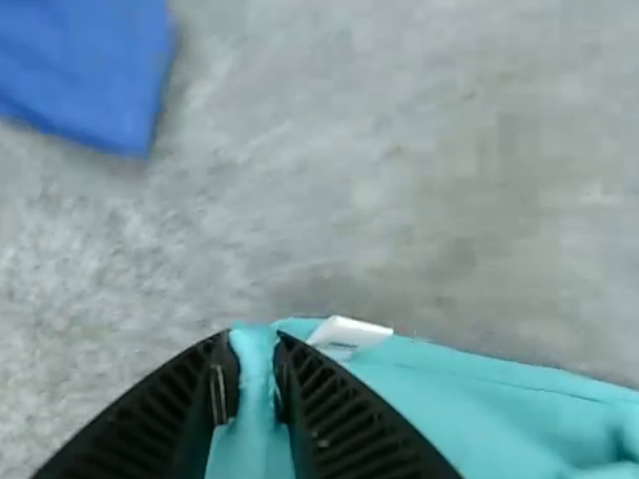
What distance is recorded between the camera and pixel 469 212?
0.180 metres

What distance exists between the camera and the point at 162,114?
0.146m

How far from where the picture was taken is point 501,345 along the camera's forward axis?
19.1cm

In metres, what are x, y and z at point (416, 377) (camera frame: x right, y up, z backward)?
(0.027, -0.039, -0.168)

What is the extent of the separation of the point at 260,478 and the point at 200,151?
80mm

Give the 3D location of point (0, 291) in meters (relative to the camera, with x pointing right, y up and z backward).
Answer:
(-0.078, -0.013, -0.139)

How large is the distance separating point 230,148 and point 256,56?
0.024 metres

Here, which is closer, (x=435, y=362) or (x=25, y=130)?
(x=25, y=130)

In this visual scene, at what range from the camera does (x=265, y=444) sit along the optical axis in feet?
0.418

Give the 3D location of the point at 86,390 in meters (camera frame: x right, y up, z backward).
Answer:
(-0.061, -0.039, -0.150)

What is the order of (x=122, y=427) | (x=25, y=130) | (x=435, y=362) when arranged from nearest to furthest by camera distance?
(x=122, y=427)
(x=25, y=130)
(x=435, y=362)

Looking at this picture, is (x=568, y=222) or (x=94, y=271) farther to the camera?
(x=568, y=222)

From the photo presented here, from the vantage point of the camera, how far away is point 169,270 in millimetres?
152

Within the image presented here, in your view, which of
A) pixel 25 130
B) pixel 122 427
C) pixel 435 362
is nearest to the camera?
pixel 122 427

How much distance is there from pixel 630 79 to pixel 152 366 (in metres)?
0.166

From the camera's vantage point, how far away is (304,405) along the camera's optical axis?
0.351 ft

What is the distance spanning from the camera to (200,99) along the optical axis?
5.83 inches

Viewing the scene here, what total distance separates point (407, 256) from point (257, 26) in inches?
2.99

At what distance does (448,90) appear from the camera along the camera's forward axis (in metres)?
0.171

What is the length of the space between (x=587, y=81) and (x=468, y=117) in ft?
0.134

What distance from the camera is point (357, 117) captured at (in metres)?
0.163

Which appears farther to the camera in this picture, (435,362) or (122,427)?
(435,362)

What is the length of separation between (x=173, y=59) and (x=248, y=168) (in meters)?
0.033
